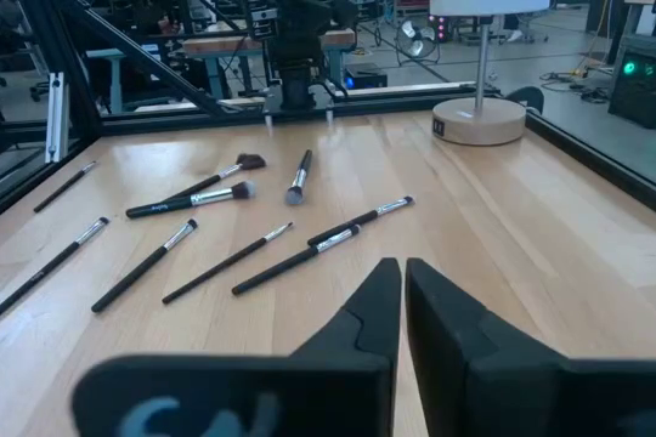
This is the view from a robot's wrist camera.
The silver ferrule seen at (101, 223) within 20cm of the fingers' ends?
Nope.
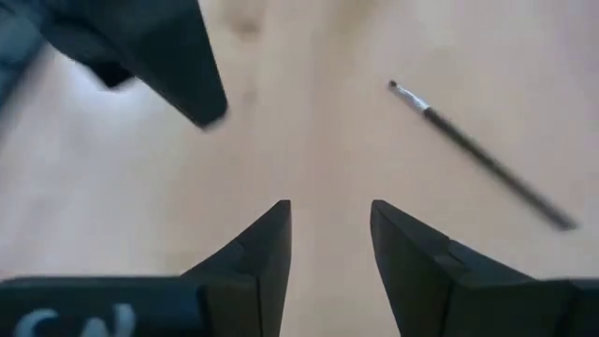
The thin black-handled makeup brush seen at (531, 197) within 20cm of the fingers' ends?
Yep.
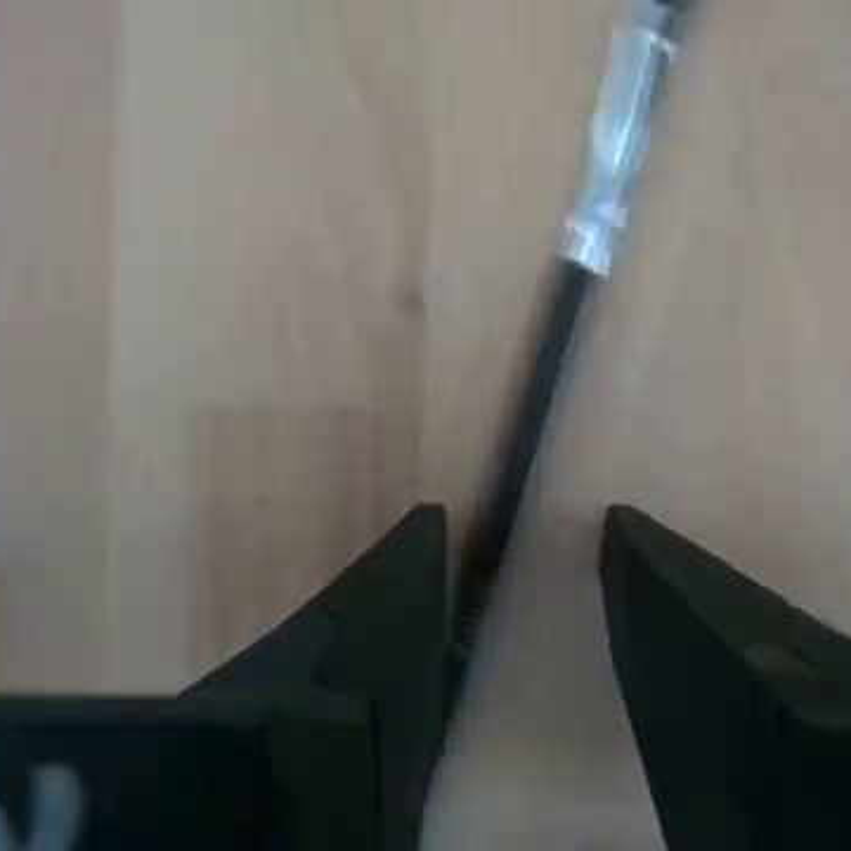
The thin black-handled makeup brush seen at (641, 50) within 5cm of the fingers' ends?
Nope.
